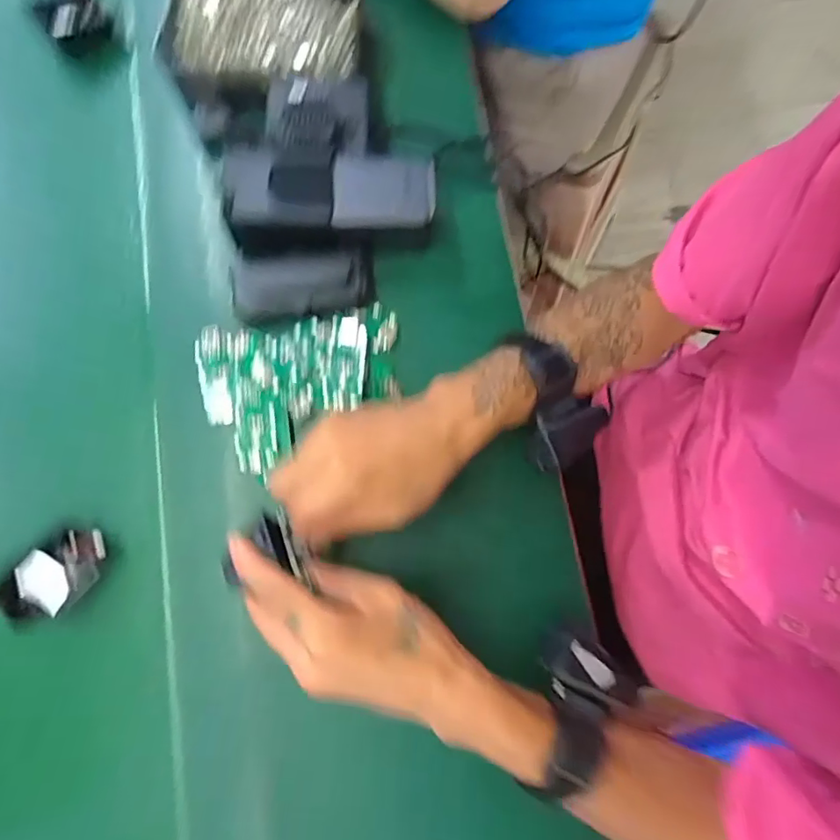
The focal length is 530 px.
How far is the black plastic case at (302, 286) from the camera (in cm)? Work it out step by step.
Edge pixels: (231, 292), (374, 284)
Real size ≈ 11.2 cm
Apparent size = sqrt((374 - 231)^2 + (292 - 284)^2) = 143 px
Depth = focal length * real size / apparent size = 530 * 11.2 / 143 = 41.5 cm
